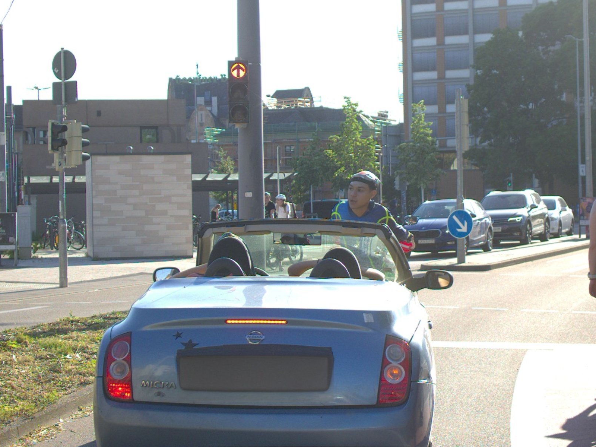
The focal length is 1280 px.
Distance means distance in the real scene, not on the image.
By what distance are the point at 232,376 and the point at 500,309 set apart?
1217 cm

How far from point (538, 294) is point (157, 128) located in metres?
54.1

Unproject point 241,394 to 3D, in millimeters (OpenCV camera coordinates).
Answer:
(-261, 787, 5909)

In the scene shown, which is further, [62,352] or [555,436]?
[62,352]

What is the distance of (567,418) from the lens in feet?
29.8

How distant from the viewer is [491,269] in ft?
84.7

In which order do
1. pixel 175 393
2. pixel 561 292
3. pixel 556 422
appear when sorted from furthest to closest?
1. pixel 561 292
2. pixel 556 422
3. pixel 175 393

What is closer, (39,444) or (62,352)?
(39,444)

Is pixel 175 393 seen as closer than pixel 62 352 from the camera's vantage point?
Yes

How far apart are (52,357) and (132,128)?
6185cm

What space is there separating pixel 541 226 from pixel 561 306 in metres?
20.4

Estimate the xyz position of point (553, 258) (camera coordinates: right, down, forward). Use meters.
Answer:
(6.05, 0.83, 30.23)

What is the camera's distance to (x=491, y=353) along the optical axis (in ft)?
42.1

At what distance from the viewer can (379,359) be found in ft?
19.0

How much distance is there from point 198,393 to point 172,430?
0.83ft

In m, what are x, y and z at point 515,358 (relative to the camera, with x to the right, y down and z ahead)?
(2.09, 1.29, 12.26)

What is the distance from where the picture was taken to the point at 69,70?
2480 centimetres

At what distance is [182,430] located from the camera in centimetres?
575

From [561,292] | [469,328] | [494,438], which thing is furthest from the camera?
[561,292]

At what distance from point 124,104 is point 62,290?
4947 centimetres

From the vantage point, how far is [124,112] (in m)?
72.0

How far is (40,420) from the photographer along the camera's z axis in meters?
8.27

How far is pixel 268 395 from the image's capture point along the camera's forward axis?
5.88 m
